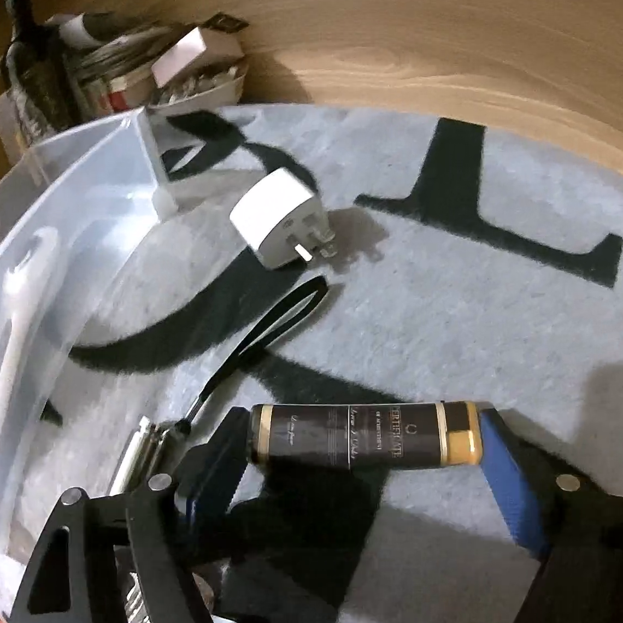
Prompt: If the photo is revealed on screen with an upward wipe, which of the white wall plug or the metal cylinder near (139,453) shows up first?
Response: the metal cylinder

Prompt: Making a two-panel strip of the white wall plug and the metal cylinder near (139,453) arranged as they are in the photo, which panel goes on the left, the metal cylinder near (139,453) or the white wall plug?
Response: the metal cylinder

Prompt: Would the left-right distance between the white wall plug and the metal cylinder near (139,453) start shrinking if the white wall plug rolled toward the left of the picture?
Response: yes

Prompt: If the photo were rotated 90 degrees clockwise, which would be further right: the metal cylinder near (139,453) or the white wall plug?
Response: the white wall plug

